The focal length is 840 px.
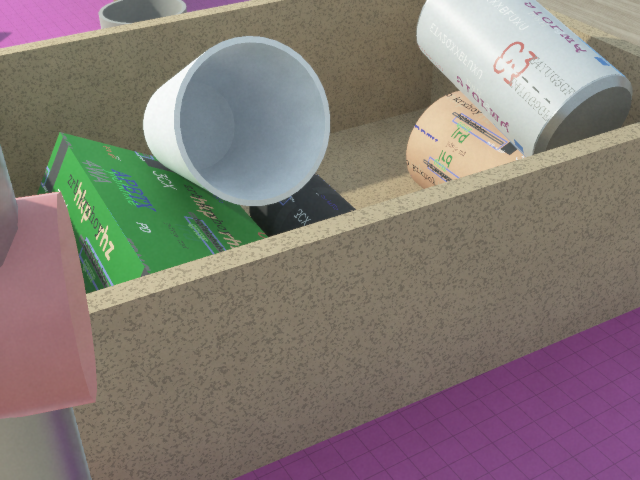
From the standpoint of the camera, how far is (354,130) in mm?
695

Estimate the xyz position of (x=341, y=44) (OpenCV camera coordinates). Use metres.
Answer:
(0.017, -0.151, 0.654)

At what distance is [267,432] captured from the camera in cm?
39.7

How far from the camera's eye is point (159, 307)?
1.084 ft

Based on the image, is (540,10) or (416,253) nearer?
(416,253)

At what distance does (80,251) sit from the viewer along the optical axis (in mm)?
424

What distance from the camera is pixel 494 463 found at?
405 mm

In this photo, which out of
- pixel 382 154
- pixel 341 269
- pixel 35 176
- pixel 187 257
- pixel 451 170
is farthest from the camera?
pixel 382 154

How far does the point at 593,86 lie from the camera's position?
431 millimetres

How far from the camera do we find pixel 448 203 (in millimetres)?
379

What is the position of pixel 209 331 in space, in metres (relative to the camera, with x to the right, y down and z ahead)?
(-0.046, 0.038, 0.349)

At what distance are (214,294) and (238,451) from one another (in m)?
0.09

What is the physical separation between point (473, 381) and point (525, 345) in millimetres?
37

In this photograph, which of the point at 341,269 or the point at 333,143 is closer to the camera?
the point at 341,269

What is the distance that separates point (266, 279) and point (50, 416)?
5.23 inches

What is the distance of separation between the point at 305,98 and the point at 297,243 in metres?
0.12

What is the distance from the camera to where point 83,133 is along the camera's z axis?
0.59 meters
